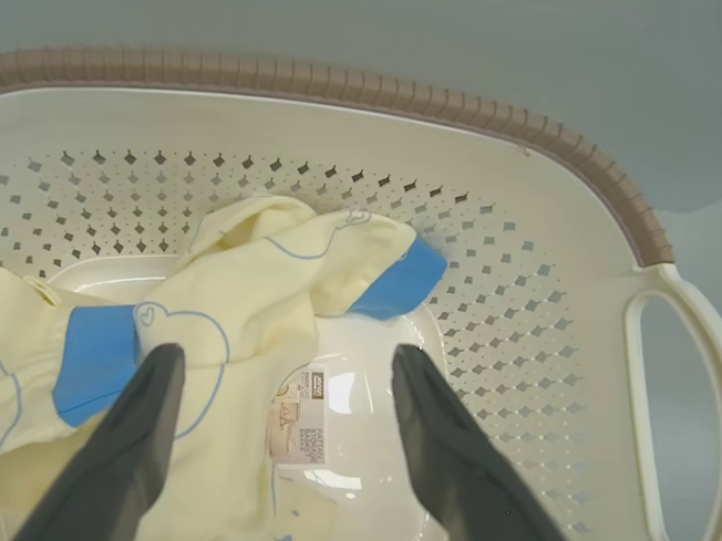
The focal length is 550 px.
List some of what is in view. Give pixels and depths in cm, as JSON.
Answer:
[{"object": "clothes", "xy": [246, 305], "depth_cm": 23.5}, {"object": "basket", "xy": [246, 70], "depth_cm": 18.6}]

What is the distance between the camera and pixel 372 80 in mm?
201

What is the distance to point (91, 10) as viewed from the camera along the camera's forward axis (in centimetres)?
19.4

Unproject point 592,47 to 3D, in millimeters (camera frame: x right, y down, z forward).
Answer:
(92, -89, 227)

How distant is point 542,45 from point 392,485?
0.786ft

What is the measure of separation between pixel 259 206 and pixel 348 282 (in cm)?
7.7

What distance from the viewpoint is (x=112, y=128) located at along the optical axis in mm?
197

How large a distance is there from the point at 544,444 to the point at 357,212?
5.62 inches

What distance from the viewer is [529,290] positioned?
27.7 cm

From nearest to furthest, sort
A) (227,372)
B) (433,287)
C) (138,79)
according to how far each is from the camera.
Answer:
(138,79)
(227,372)
(433,287)

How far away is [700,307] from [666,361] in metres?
0.222

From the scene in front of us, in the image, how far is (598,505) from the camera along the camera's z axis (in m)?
0.236

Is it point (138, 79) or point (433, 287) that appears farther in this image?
point (433, 287)

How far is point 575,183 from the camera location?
0.233m

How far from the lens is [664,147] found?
0.313m

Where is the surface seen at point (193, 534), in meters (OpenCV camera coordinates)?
(-0.068, 0.109, 0.212)

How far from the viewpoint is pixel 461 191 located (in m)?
0.259

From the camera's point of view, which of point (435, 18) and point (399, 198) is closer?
point (435, 18)
